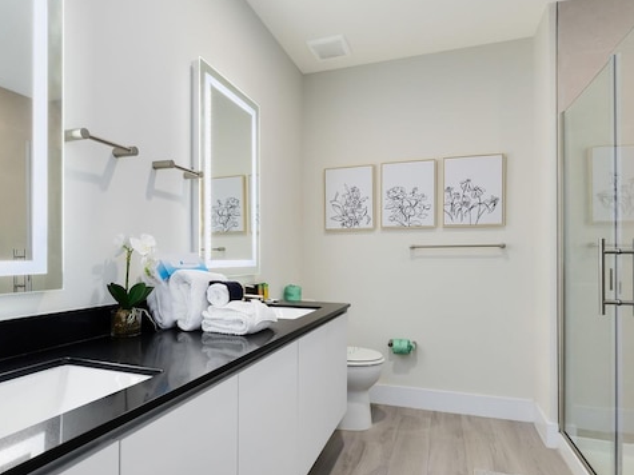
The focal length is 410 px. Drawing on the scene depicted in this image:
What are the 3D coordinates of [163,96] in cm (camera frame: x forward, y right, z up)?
(166, -62, 57)

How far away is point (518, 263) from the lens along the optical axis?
2.71m

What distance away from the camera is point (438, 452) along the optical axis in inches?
87.1

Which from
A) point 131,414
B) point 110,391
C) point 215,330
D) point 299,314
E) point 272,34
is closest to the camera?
point 131,414

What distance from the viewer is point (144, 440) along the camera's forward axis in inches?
28.1

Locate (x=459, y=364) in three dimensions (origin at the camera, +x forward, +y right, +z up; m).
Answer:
(2.79, 0.97, -0.88)

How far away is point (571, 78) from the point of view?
91.9 inches

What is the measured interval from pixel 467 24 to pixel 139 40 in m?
2.00

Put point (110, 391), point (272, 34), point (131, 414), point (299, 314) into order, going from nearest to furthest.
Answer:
point (131, 414) < point (110, 391) < point (299, 314) < point (272, 34)

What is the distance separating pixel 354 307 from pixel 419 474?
1257 mm

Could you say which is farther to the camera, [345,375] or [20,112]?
[345,375]

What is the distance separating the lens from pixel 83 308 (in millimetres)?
1220

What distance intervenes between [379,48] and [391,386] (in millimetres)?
2364

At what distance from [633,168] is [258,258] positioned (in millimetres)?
1777

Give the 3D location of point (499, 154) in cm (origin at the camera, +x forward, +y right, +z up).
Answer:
(276, 120, 55)

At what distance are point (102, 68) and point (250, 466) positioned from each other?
1.33 metres

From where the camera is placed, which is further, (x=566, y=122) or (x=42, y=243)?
(x=566, y=122)

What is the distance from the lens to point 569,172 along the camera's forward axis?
229cm

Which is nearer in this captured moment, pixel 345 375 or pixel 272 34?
pixel 345 375

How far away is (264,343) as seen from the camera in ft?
3.90

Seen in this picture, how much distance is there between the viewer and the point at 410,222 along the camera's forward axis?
2.91 m

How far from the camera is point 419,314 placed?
9.44ft

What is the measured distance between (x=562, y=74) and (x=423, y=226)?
45.9 inches
